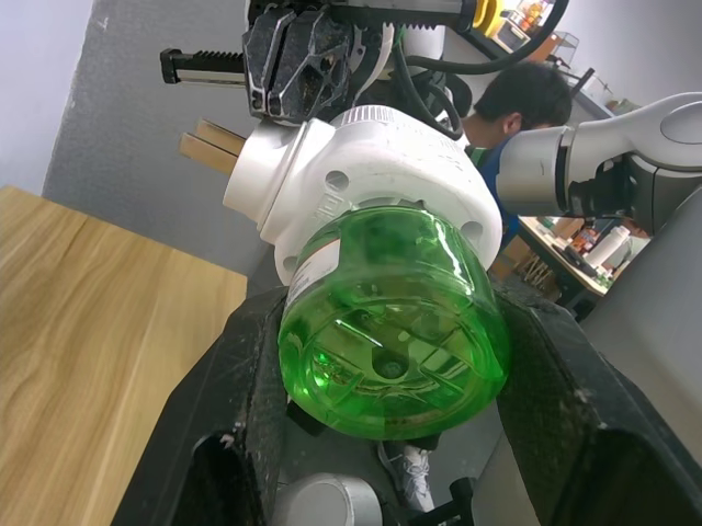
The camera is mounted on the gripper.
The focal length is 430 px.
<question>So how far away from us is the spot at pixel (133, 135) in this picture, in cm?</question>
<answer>62.9</answer>
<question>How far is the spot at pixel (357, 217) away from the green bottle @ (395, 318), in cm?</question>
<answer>2.7</answer>
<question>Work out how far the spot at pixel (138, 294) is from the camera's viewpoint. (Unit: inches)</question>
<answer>15.3</answer>
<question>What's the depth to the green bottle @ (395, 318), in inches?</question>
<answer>3.0</answer>
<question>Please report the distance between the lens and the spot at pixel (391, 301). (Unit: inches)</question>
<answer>2.9</answer>
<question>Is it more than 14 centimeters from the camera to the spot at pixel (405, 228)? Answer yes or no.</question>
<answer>No</answer>
